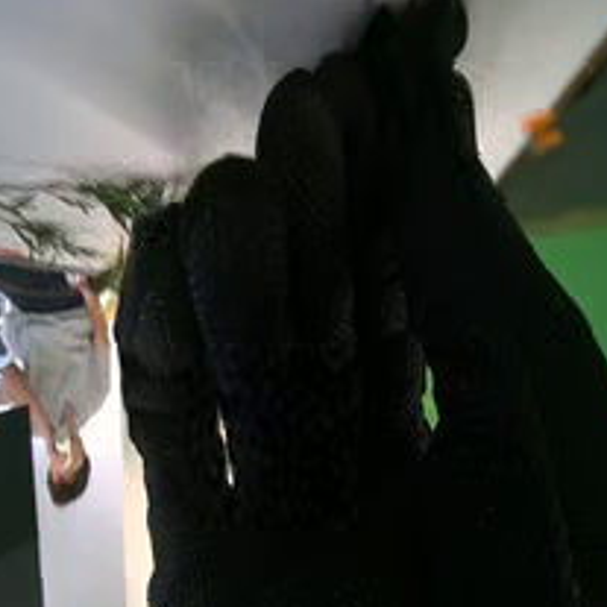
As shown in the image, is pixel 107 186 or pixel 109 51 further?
pixel 107 186

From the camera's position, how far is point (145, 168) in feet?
0.436

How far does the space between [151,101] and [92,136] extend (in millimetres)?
27

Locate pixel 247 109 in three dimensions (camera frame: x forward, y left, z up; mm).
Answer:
(109, 18, 36)

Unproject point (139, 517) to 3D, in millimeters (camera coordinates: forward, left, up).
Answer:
(2878, 1401, -1030)

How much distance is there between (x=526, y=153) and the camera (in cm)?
17.1

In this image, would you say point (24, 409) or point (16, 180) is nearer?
point (16, 180)

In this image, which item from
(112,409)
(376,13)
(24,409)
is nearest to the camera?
(376,13)

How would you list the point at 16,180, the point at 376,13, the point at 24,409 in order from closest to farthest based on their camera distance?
the point at 376,13 → the point at 16,180 → the point at 24,409

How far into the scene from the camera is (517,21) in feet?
0.289

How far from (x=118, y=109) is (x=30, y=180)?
2.35 inches

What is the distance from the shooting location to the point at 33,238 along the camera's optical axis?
6.97 inches

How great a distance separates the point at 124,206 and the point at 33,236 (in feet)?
0.236

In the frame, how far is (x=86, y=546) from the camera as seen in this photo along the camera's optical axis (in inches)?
113.05

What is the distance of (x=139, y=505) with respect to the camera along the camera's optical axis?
9.448 feet

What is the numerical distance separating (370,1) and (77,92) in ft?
0.265

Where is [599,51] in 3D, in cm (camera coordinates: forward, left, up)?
(10.2, -9.5, 4.6)

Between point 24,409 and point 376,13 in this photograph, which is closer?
point 376,13

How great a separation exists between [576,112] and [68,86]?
0.609ft

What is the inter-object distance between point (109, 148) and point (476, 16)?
120mm

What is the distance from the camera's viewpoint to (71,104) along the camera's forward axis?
0.097 m

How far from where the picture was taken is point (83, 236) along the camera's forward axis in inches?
7.20

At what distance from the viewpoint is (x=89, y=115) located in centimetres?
10.2
